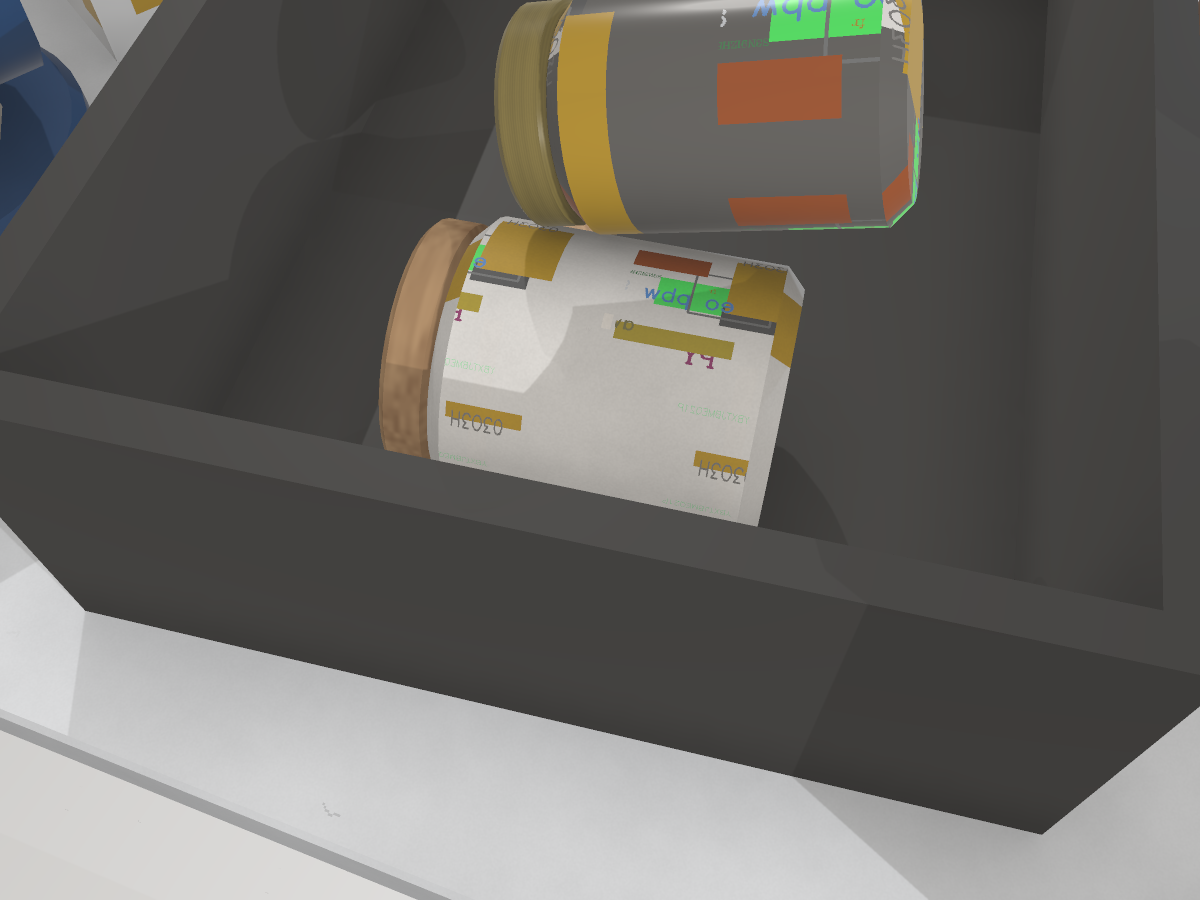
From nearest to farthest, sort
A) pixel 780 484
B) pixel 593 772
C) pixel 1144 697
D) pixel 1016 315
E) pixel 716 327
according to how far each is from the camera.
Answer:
1. pixel 1144 697
2. pixel 716 327
3. pixel 593 772
4. pixel 780 484
5. pixel 1016 315

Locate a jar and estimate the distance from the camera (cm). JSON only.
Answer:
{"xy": [712, 113], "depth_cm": 29.1}

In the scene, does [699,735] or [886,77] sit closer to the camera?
[886,77]

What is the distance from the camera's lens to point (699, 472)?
1.046 feet

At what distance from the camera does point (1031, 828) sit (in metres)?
0.332

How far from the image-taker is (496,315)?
1.058 ft

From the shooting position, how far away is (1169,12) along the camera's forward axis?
1.124ft

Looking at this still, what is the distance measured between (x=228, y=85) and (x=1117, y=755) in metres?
0.320

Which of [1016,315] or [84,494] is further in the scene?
[1016,315]

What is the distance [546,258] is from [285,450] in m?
0.103

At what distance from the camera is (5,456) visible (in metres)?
0.285

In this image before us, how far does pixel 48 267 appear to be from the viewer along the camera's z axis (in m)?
0.300

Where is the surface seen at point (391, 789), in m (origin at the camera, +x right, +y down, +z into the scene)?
(-0.061, 0.100, 0.342)

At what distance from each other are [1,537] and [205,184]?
0.137m

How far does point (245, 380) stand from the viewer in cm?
41.8

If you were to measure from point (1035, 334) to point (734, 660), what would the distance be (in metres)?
0.202

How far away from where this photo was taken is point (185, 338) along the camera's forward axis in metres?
0.376

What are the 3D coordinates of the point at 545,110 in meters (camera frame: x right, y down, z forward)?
(-0.014, -0.090, 0.309)
